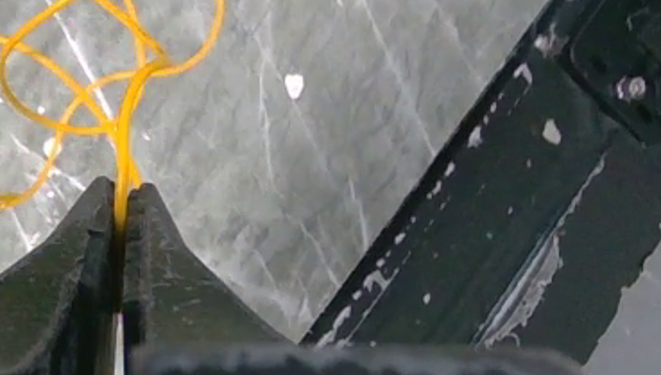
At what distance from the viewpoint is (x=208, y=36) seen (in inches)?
12.48

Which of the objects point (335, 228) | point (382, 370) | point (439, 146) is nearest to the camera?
point (382, 370)

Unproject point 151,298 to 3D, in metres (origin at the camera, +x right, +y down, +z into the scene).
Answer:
(-0.020, 0.013, 0.088)

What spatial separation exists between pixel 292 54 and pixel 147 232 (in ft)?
0.766

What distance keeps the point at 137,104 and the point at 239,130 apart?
0.046 meters

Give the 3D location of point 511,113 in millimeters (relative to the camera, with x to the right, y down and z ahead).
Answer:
(82, -36, 387)

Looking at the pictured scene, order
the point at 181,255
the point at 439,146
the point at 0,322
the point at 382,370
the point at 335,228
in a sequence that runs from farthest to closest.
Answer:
the point at 439,146 → the point at 335,228 → the point at 181,255 → the point at 0,322 → the point at 382,370

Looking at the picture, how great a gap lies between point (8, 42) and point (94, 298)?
226mm

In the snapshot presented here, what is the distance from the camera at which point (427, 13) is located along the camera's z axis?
36.5 cm

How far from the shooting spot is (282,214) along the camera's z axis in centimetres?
33.6

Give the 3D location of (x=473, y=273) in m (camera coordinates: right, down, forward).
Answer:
(0.062, 0.038, 0.379)

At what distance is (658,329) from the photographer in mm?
425

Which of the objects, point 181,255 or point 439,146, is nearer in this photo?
point 181,255

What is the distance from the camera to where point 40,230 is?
0.947 feet

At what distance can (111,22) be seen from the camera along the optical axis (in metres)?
0.298

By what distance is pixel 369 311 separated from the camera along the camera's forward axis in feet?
1.169

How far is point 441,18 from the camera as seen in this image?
36.8cm

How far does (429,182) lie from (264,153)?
8.3cm

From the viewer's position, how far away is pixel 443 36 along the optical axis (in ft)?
1.210

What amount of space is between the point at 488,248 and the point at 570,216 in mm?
45

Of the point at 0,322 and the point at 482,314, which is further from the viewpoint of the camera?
the point at 482,314

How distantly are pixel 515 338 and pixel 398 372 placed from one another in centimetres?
36.1
